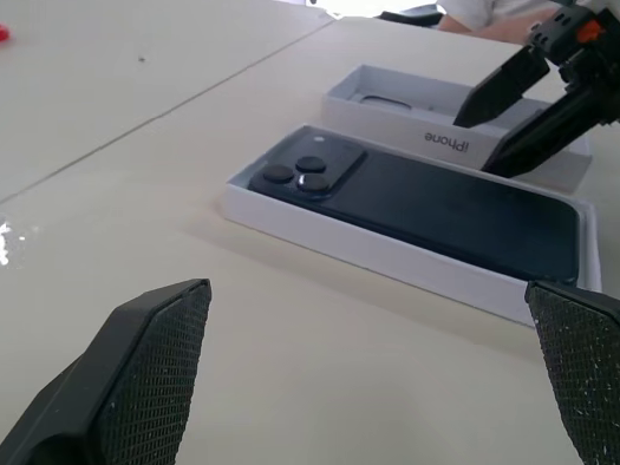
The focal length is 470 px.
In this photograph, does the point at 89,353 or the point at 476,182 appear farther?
the point at 476,182

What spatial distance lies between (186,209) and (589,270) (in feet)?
0.623

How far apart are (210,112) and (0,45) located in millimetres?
231

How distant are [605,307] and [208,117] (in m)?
0.298

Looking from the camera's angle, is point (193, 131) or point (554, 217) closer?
point (554, 217)

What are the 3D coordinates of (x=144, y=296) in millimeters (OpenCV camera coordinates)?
(-29, 11, 82)

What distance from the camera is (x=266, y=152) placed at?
247 millimetres

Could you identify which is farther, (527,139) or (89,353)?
(527,139)

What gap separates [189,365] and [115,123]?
0.863ft

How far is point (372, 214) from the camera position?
0.213 m

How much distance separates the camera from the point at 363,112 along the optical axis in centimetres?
32.2

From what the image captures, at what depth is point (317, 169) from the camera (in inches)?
9.37

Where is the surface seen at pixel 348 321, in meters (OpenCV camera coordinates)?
(0.015, 0.035, 0.183)

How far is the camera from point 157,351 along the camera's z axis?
2.90 inches

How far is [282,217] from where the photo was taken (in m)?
0.219

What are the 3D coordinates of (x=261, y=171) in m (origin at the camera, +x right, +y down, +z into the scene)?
(-0.025, -0.030, 0.238)

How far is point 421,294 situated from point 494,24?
908 millimetres

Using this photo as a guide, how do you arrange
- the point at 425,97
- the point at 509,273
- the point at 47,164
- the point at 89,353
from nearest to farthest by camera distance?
the point at 89,353
the point at 509,273
the point at 47,164
the point at 425,97

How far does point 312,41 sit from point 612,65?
13.98 inches

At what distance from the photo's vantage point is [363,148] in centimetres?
26.5

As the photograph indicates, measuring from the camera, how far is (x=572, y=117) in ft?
0.822

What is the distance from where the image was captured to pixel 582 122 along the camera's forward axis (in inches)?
9.89

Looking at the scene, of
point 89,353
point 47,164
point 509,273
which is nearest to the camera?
point 89,353
